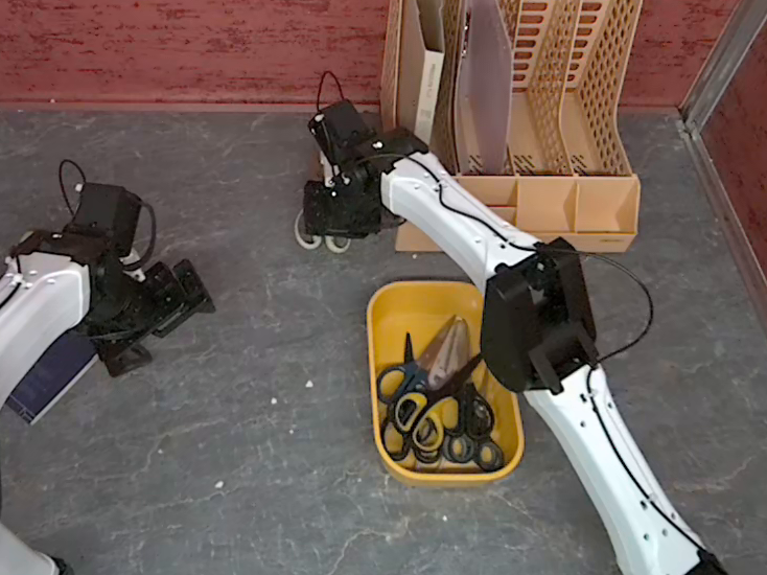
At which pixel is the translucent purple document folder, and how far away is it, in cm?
(485, 133), 119.0 cm
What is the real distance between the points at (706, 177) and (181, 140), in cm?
84.6
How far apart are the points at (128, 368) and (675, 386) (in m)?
0.67
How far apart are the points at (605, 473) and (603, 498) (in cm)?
2.8
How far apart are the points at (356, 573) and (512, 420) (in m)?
0.23
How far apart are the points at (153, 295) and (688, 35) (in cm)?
90.2
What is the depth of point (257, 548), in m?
0.82
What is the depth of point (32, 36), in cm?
117.0
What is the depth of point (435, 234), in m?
0.76
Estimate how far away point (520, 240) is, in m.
0.70
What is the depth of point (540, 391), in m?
0.69
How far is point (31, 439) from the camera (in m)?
0.89
